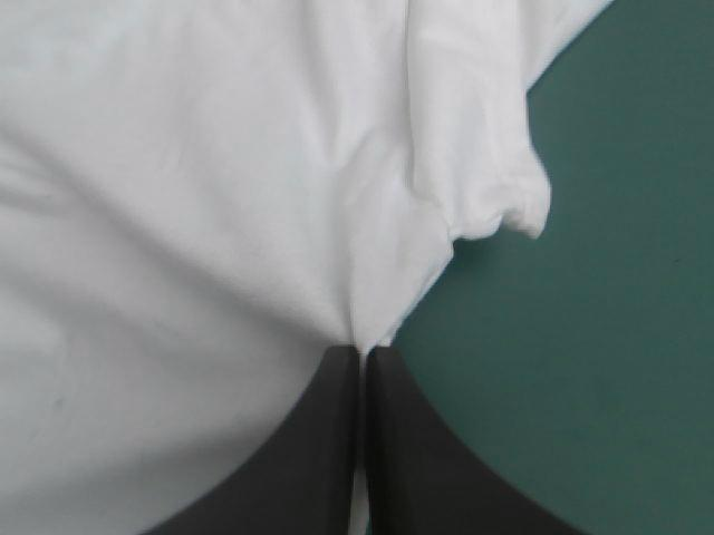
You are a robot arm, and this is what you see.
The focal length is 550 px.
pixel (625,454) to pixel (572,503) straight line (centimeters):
3.2
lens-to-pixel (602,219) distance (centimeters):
26.6
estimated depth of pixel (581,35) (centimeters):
28.3
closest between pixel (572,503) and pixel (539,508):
pixel (539,508)
